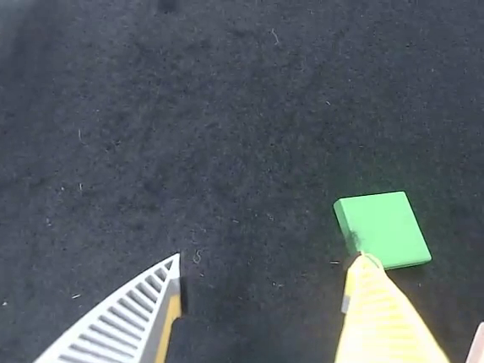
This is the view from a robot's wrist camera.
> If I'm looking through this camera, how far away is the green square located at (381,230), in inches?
6.9 inches
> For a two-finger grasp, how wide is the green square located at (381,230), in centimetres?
3.5 centimetres
